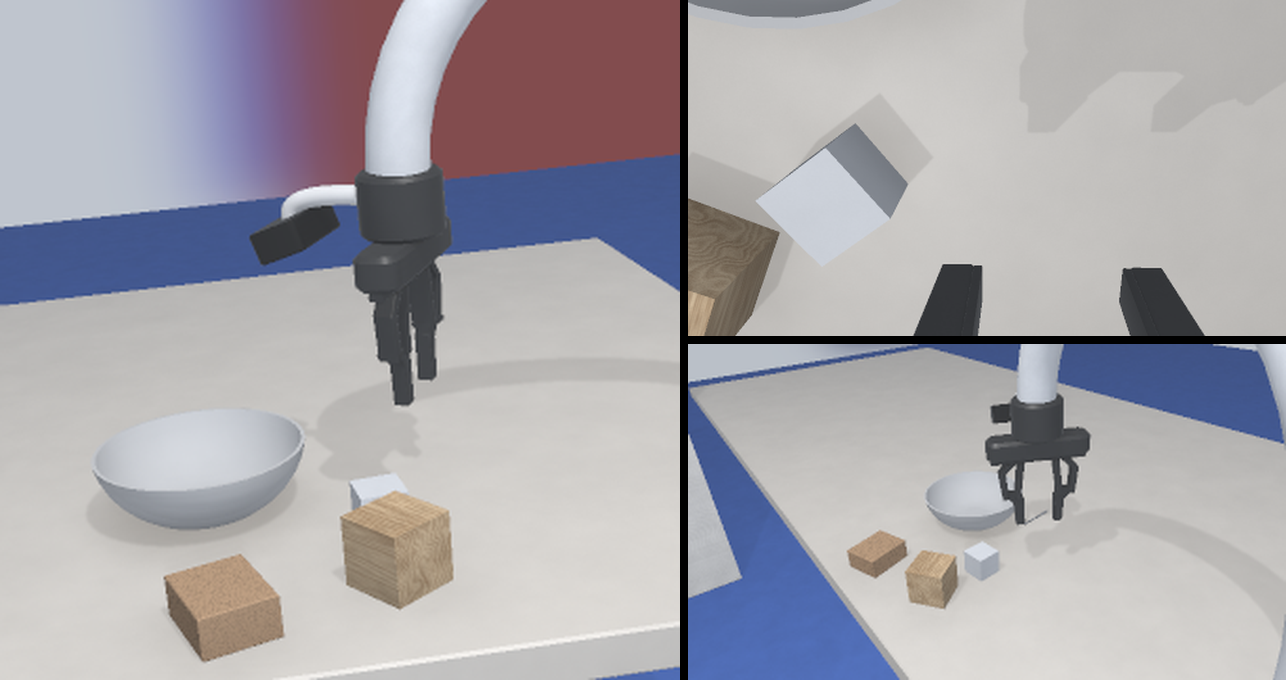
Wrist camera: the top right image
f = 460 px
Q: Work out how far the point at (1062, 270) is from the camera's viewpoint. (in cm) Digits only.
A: 20.8
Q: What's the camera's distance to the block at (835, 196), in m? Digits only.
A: 0.163
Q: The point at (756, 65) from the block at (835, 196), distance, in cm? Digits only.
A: 6.4
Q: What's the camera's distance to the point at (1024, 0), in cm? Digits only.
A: 16.9
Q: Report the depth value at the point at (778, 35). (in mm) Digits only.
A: 177
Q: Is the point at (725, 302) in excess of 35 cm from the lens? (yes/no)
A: No
